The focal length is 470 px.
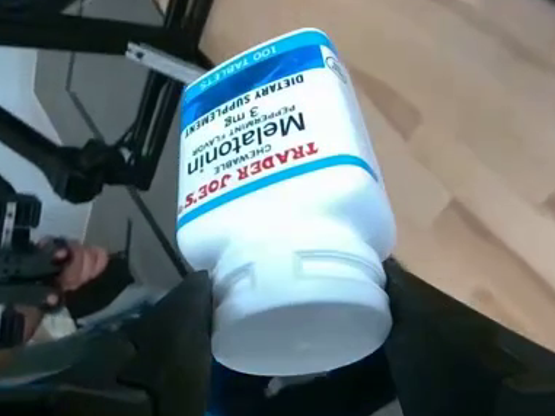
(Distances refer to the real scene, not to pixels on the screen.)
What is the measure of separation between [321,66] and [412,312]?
0.07 metres

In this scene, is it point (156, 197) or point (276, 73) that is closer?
point (276, 73)

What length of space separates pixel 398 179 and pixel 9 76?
11.121 feet

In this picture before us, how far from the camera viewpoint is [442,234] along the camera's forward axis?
44.3 cm

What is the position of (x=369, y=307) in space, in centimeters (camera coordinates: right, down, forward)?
(1.7, 1.9, 9.0)

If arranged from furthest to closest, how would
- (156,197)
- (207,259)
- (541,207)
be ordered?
(156,197) → (541,207) → (207,259)

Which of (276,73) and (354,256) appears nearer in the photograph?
(354,256)

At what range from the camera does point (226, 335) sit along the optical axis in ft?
0.31

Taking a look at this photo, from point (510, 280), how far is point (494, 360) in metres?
0.38

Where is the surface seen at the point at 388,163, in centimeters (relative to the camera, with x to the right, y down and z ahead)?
(10.9, -4.4, 47.4)

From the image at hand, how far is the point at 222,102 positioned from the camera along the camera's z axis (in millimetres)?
122

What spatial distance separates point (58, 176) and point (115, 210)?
221.9 centimetres

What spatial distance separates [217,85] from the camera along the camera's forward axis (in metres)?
0.13

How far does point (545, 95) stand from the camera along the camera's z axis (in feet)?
1.20

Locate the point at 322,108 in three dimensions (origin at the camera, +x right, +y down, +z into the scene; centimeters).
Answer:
(1.0, -2.3, 11.1)

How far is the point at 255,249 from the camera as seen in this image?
0.10 m

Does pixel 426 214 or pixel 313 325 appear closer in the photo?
pixel 313 325

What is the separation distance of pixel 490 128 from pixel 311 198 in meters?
0.35

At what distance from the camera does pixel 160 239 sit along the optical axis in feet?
8.07

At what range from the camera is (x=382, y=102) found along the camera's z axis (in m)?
0.47

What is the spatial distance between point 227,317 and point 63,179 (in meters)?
0.68

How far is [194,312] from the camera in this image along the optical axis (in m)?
0.08

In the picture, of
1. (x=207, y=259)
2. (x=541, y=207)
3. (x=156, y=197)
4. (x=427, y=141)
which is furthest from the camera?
(x=156, y=197)
